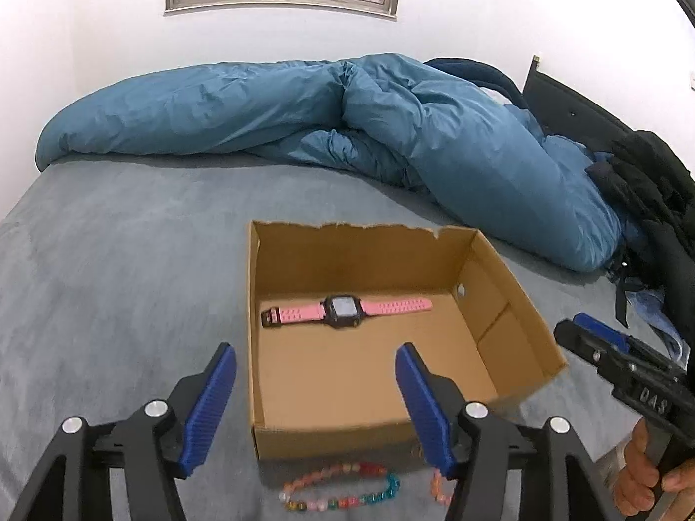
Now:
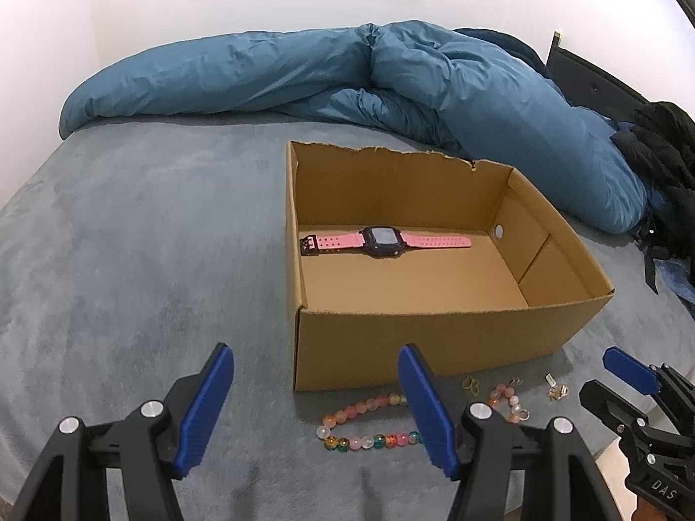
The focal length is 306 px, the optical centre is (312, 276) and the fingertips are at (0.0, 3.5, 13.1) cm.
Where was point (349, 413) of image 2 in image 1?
[306, 480]
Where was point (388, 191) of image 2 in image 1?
[350, 261]
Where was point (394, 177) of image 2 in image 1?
[356, 248]
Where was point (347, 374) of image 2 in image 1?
[302, 453]
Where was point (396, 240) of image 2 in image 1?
[355, 310]
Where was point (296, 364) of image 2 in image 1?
[256, 447]
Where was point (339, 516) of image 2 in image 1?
out of view
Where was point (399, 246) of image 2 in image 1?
[359, 317]
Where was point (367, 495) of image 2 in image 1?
out of view
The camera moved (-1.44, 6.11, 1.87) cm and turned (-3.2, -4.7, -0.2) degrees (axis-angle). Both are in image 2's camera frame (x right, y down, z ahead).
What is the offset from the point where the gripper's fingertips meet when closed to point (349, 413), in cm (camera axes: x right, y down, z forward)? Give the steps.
Match in image 1: (306, 480)
Lens distortion: too large to triangulate
Depth ≈ 21.7 cm
Right of the camera ≈ 2.9 cm
Down from the camera ≈ 10.5 cm
From the fingertips = (right, down, depth) - fingertips = (2.9, 10.5, 21.7) - (0.0, 3.5, 13.1) = (2.9, 7.0, 8.6) cm
Between the fingers? no
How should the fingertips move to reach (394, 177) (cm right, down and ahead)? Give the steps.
Match in image 1: (356, 248)
Lens distortion: too large to triangulate
Depth ≈ 32.8 cm
Right of the camera ≈ 9.5 cm
Down from the camera ≈ -11.4 cm
From the fingertips = (right, down, depth) - fingertips = (9.5, -11.4, 32.8) - (0.0, 3.5, 13.1) = (9.5, -14.9, 19.7) cm
Between the fingers? no
